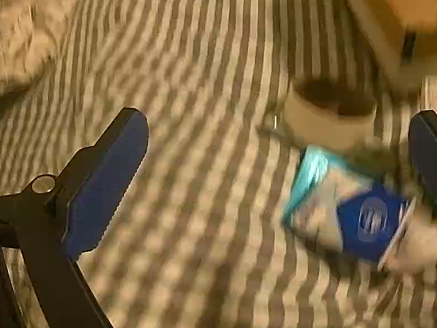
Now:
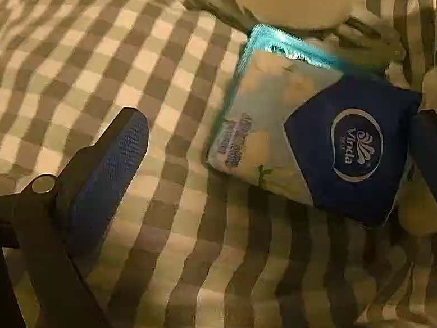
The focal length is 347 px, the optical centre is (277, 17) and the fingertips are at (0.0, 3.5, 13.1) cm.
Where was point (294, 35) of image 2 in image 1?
[328, 153]
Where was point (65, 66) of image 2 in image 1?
[197, 172]
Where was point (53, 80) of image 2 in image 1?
[191, 181]
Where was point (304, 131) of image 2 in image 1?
[339, 208]
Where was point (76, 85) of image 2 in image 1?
[206, 185]
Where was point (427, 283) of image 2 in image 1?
[410, 302]
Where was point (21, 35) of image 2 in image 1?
[156, 149]
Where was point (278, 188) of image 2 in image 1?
[325, 241]
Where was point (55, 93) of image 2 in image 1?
[194, 189]
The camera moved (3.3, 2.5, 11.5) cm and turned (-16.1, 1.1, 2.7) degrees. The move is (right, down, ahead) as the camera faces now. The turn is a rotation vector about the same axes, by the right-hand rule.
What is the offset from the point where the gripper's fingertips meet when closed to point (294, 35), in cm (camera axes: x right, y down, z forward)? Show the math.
Match in image 1: (328, 153)
Lens distortion: too large to triangulate
Estimated depth ≈ 18.2 cm
Right of the camera = (x - centre x) × depth / focal length = (294 - 277) × 18.2 / 347 = 0.9 cm
Down from the camera = (y - centre y) × depth / focal length = (35 - 17) × 18.2 / 347 = 0.9 cm
Offset = (right, down, depth) - fingertips = (0.9, 0.9, 18.2) - (0.0, 3.5, 13.1) = (0.9, -2.6, 5.1) cm
Would closing now pinch that exact spot? no
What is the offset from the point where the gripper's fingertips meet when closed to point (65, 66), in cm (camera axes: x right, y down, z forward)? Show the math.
Match in image 1: (197, 172)
Lens distortion: too large to triangulate
Estimated depth ≈ 12.6 cm
Right of the camera ≈ -9.0 cm
Down from the camera ≈ 2.1 cm
Offset = (right, down, depth) - fingertips = (-9.0, 2.1, 12.6) - (0.0, 3.5, 13.1) = (-9.0, -1.4, -0.5) cm
Would closing now pinch that exact spot? no
